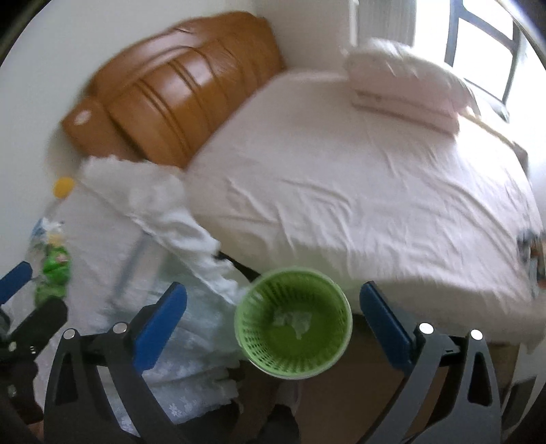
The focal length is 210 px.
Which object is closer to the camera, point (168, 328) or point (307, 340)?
point (168, 328)

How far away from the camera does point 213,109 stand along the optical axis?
0.848 meters

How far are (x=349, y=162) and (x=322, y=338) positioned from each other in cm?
60.7

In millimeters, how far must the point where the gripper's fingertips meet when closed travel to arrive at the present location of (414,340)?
89

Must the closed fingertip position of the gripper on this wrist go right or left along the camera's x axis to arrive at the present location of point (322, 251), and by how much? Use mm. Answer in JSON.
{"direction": "right", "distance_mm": 131}

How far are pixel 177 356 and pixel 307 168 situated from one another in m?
0.686

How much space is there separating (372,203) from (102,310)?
70.2 centimetres

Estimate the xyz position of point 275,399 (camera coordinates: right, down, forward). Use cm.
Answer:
(1.3, 77.9, 70.8)

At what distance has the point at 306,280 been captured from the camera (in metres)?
0.528

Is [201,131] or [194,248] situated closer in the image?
[194,248]

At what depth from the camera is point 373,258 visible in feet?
1.637

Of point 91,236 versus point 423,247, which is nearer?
point 91,236

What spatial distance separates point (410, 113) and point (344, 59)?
0.420 m

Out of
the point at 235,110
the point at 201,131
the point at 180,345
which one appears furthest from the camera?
the point at 235,110

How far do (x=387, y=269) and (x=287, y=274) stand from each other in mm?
260

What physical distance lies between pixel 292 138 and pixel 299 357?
802mm

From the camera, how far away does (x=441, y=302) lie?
0.428 metres

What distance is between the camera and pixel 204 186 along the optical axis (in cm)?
72.6

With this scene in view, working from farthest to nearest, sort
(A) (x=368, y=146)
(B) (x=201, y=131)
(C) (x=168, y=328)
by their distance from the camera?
(B) (x=201, y=131) → (A) (x=368, y=146) → (C) (x=168, y=328)

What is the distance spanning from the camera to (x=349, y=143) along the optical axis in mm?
754

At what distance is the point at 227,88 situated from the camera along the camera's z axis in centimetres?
87.7

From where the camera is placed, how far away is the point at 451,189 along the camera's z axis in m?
0.577

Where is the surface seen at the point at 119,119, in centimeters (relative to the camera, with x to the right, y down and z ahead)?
(-50.7, -35.1, 49.5)

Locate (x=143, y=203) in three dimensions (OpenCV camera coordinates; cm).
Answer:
(-19.9, -3.4, 28.2)

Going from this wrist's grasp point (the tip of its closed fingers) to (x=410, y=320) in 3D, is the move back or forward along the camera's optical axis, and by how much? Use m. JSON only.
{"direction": "back", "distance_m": 0.057}

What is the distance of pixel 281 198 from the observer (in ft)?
2.134

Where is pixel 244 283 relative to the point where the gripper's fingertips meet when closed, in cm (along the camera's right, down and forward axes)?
(-7.9, 12.8, 44.6)
